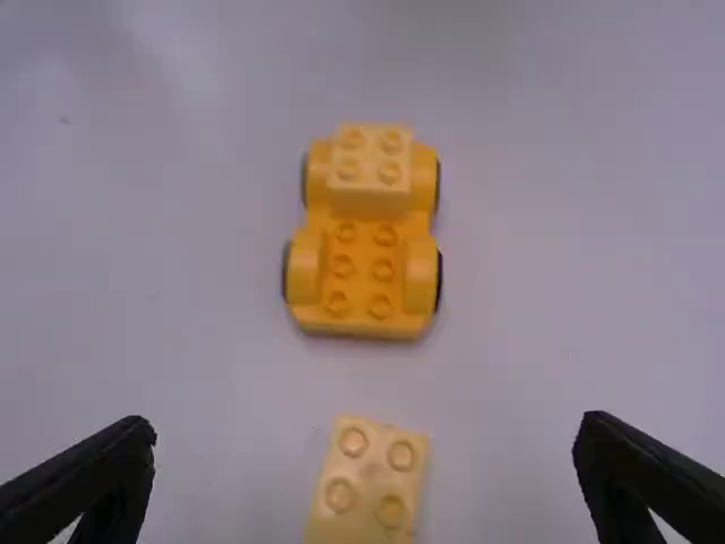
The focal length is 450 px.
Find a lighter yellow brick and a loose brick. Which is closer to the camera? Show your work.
Lighter yellow brick: at (370, 170), depth ≈ 17.8 cm
Loose brick: at (368, 482), depth ≈ 14.0 cm
Compare the depths: 14.0 < 17.8
Closer to the camera: loose brick
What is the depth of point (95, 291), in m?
0.19
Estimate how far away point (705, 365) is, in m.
0.18
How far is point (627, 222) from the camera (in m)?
0.21
